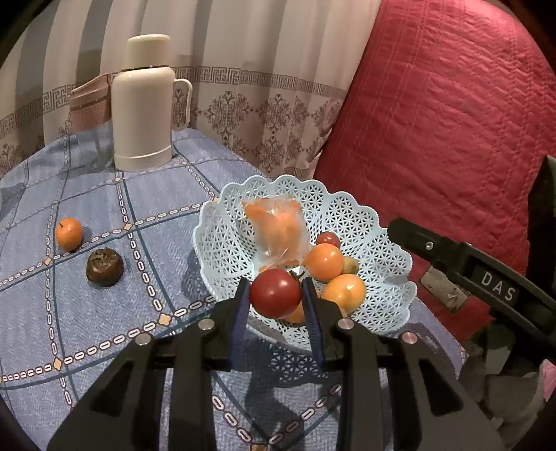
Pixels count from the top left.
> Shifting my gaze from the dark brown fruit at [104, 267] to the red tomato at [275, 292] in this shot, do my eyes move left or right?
Right.
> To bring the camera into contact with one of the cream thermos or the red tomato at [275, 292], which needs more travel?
The cream thermos.
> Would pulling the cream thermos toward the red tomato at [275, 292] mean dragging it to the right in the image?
Yes.
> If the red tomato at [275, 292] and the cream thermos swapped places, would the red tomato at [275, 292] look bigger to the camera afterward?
No.
